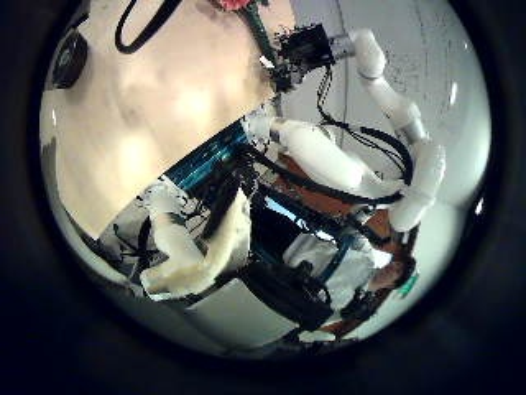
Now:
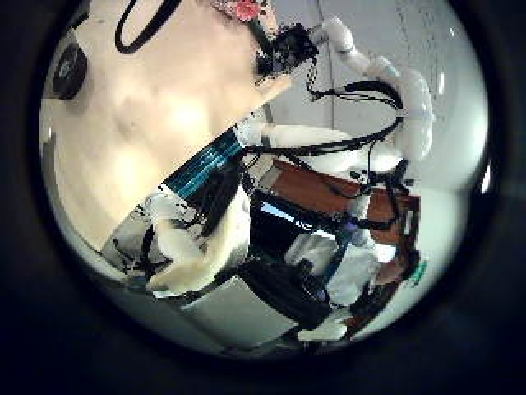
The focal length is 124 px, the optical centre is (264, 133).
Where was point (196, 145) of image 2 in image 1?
[200, 137]
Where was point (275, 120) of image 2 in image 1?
[286, 115]
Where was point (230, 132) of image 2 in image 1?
[237, 124]
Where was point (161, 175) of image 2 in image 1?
[163, 166]
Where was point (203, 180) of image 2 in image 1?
[205, 172]
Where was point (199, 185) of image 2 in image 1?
[202, 177]
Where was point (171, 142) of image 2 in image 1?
[174, 133]
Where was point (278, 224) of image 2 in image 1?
[279, 223]
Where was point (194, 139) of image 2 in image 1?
[198, 131]
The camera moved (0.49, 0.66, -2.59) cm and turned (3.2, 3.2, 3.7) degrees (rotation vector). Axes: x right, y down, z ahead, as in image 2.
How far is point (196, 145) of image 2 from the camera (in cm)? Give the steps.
Match in image 1: (200, 137)
Lens distortion: too large to triangulate
Depth by eye ≈ 35.4 cm
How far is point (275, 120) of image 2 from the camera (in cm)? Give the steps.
Match in image 1: (286, 115)
Lens distortion: small
With the camera's turn undone = (286, 115) rotated by (-3.2, -3.2, -3.7) degrees = (278, 121)
Shift in x = 278 − 275 = 3 px, too small to triangulate
Depth by eye ≈ 165.1 cm
